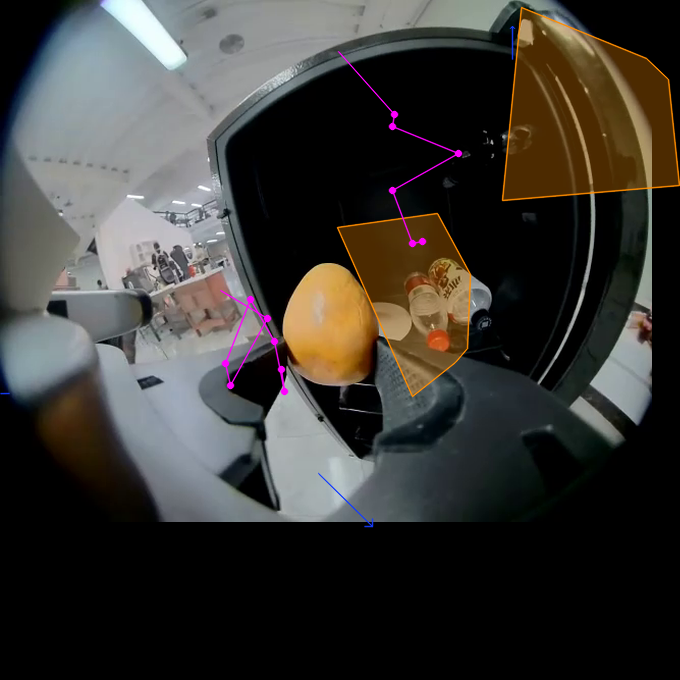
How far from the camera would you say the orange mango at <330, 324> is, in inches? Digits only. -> 3.7
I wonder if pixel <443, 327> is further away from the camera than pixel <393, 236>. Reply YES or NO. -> NO
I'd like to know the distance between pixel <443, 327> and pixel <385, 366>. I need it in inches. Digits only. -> 8.5
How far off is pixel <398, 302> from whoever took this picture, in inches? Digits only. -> 15.5
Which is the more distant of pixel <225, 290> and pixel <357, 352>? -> pixel <225, 290>
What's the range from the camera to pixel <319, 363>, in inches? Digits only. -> 3.7
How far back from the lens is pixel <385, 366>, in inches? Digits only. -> 3.5
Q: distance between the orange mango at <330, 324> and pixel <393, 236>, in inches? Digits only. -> 14.6
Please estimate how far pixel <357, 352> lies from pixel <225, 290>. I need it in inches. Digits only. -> 104.1
